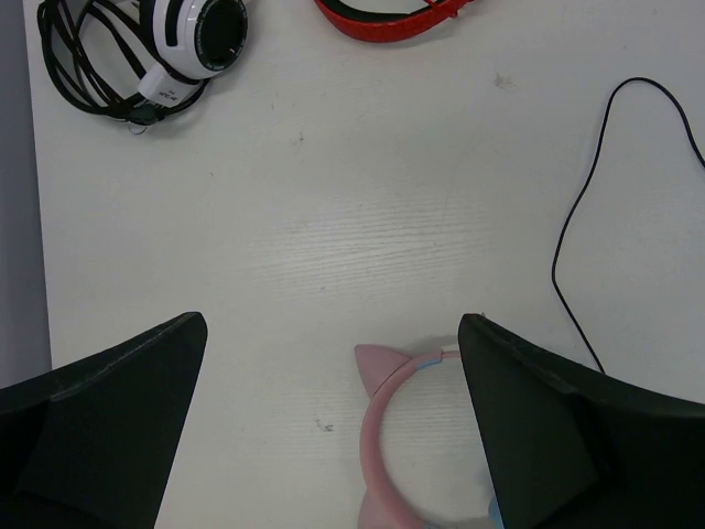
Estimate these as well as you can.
[INFO] the spot at pixel column 313, row 155 distance from viewpoint (inches): 16
[INFO] the spot at pixel column 520, row 256 distance from viewpoint (inches): 15
[INFO] the spot at pixel column 313, row 258 distance from viewpoint (inches): 16
[INFO] the spot at pixel column 381, row 486 distance from viewpoint (inches): 15
[INFO] the spot at pixel column 538, row 195 distance from viewpoint (inches): 15
[INFO] the spot at pixel column 56, row 353 distance from viewpoint (inches): 17
[INFO] estimated depth of the spot at pixel column 392, row 20 (inches): 14
